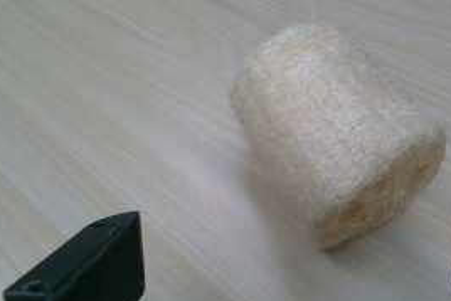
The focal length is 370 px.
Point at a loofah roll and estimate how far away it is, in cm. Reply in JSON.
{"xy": [337, 163], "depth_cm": 11.6}
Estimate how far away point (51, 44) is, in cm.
23.8
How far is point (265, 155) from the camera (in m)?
0.14
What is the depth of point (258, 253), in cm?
15.8
